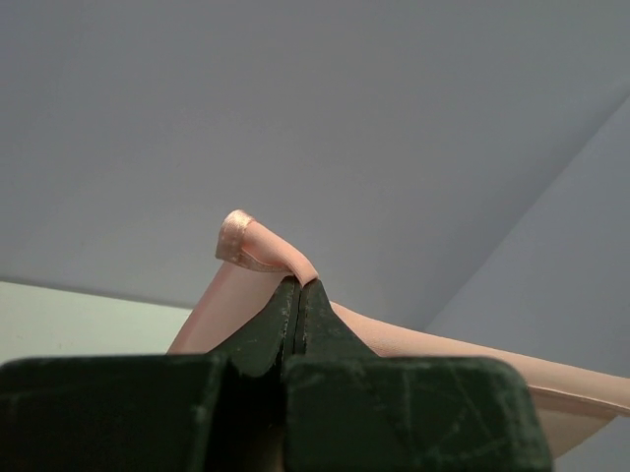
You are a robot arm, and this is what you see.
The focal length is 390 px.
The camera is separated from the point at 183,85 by 593 mm.
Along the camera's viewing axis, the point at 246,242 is 150 mm out.
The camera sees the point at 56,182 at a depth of 650 mm.
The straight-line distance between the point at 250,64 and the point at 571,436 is 593 mm.
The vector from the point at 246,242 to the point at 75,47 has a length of 558 mm.
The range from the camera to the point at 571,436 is 230 mm.
